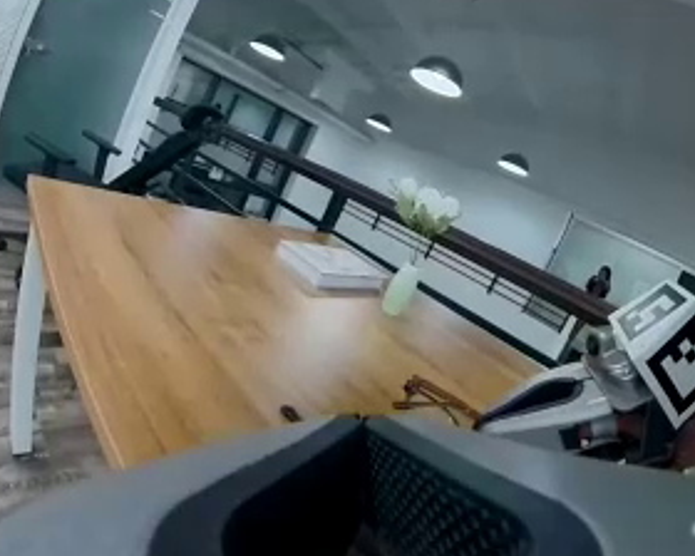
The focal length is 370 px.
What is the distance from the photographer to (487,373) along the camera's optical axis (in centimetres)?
77.8

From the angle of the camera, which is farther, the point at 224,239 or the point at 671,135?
the point at 671,135

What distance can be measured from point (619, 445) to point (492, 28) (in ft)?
14.326

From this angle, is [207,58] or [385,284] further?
[207,58]

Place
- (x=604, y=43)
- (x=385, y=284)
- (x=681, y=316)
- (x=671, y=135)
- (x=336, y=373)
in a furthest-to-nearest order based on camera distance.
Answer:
(x=671, y=135)
(x=604, y=43)
(x=385, y=284)
(x=336, y=373)
(x=681, y=316)

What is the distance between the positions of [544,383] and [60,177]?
1855 millimetres

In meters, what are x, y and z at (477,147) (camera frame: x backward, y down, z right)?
(-5.397, -2.014, 2.034)

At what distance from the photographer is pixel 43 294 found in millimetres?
698

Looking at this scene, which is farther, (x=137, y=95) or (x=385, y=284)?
(x=137, y=95)

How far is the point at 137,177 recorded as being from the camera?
1.497m

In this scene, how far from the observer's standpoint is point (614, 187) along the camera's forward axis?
4.747 m

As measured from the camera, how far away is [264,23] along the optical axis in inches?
185.63

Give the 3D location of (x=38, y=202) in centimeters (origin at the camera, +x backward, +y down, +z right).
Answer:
(-55.5, -12.2, -55.4)

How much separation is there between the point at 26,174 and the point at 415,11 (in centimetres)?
417.2

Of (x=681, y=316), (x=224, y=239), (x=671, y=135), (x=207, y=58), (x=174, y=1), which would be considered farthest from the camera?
(x=207, y=58)

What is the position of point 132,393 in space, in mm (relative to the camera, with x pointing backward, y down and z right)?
(-325, 112, -202)

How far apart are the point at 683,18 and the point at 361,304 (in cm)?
338.7

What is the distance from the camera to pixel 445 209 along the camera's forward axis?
0.778 m

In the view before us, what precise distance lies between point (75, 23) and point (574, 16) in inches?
160.71

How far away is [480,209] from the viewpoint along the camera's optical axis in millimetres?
6258

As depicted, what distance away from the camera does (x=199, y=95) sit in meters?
5.302

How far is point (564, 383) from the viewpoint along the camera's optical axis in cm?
28.7

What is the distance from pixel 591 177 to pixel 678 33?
120.65 inches
